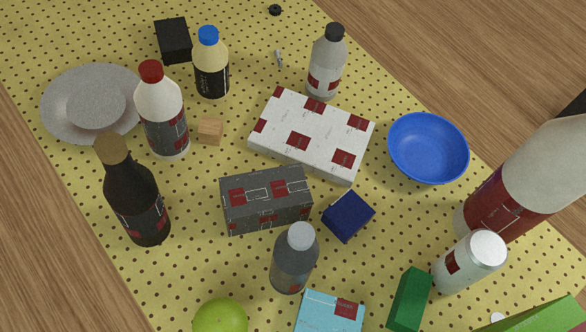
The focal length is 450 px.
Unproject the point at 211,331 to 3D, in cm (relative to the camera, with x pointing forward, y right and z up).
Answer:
(53.5, -9.7, -19.6)

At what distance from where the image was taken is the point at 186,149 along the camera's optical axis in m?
0.71

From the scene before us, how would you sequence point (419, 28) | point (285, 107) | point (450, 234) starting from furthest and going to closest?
point (419, 28) > point (285, 107) > point (450, 234)

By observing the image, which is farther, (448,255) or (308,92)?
(308,92)

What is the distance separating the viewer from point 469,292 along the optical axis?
654 millimetres

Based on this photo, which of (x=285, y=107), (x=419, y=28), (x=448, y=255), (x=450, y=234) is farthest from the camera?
(x=419, y=28)

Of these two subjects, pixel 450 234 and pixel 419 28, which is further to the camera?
pixel 419 28

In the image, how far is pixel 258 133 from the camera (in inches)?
28.54

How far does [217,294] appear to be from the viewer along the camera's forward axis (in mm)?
618

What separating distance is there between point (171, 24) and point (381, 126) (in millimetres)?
413

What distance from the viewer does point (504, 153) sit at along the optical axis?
1.94 metres

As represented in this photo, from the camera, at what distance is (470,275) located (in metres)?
0.56

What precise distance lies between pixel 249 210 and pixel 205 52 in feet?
0.82

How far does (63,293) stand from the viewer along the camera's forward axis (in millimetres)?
1488

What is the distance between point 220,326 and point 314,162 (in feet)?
0.95

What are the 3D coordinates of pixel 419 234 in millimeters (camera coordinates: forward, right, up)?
(691, 193, -104)

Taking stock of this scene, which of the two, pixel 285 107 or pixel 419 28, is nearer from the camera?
pixel 285 107

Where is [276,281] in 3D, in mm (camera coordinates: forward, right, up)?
(590, -21, -151)

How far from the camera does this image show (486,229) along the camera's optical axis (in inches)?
21.95

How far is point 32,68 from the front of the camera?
77.0cm

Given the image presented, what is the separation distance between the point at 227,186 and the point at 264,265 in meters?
0.13

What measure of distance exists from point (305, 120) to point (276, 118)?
1.90 inches

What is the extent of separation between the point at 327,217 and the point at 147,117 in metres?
0.29
